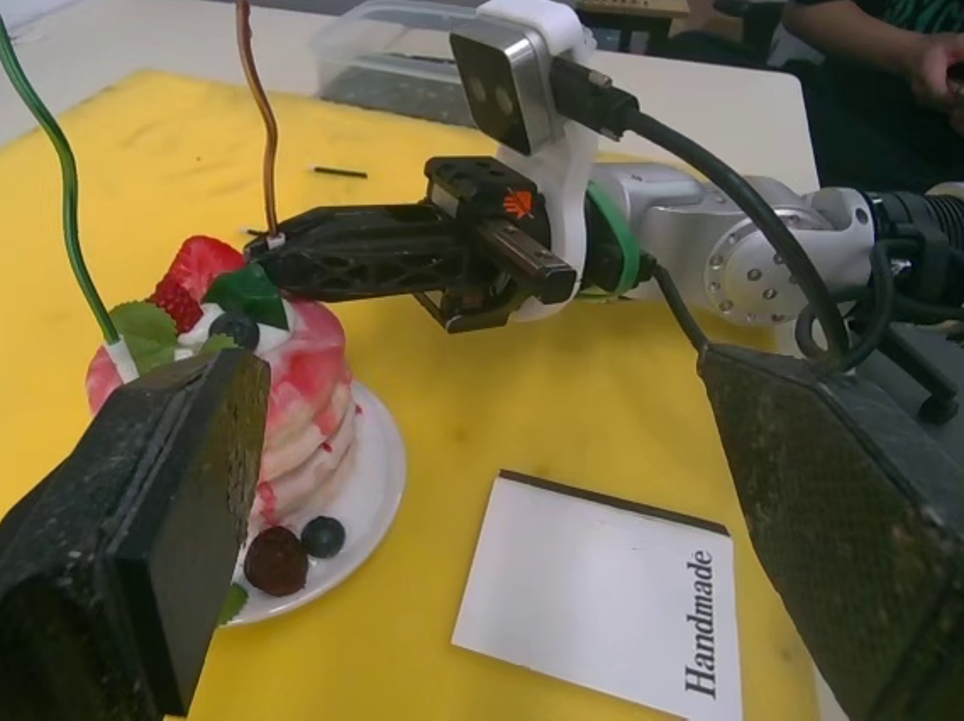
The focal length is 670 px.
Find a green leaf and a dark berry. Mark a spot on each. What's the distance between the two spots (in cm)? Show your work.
Green leaf: pixel (243, 290), depth ≈ 20.1 cm
Dark berry: pixel (322, 535), depth ≈ 21.7 cm
Gap in the image plane ≈ 8.2 cm
Depth gap = 21.7 − 20.1 = 1.6 cm
Total distance = √(gap in the image plane² + depth gap²) = √(8.2² + 1.6²) = 8.4 cm
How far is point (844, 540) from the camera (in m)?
0.068
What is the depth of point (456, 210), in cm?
23.5
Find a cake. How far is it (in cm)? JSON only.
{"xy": [212, 302], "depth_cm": 19.8}
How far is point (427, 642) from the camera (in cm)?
20.8
